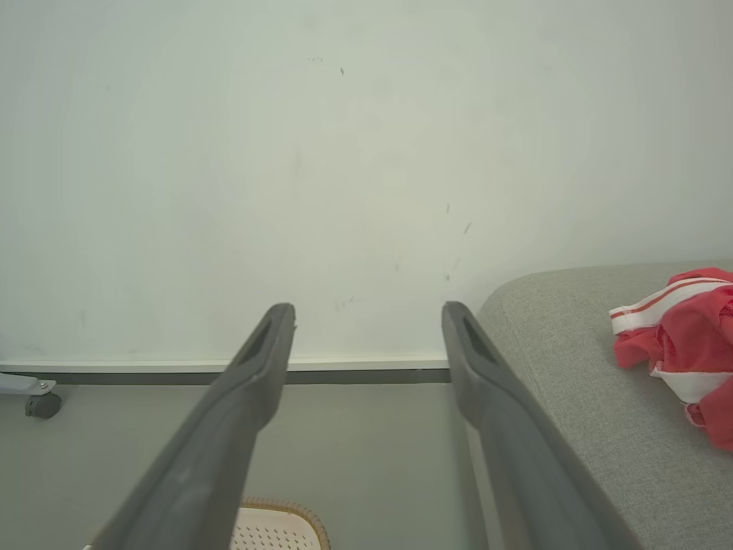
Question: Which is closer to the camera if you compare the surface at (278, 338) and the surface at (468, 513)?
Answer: The surface at (278, 338) is closest.

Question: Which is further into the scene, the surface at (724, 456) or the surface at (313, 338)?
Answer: The surface at (313, 338) is further.

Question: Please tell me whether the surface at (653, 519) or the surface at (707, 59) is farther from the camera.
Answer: The surface at (707, 59) is further.

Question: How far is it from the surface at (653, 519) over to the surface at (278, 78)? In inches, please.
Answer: I get 24.9 inches.

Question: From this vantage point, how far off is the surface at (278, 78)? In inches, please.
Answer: I'd estimate 21.7 inches.

